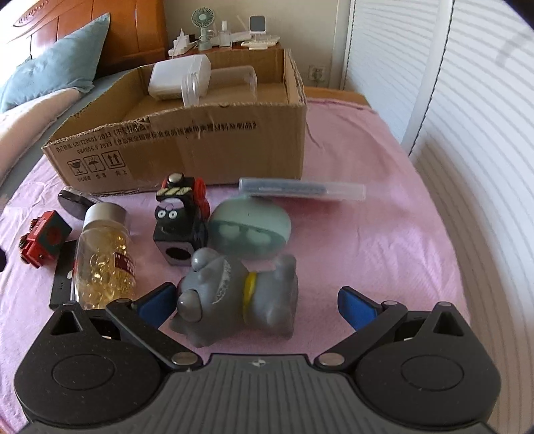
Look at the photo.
Q1. Which one is farther, camera-wise: the white tub or the domed teal case?
A1. The white tub.

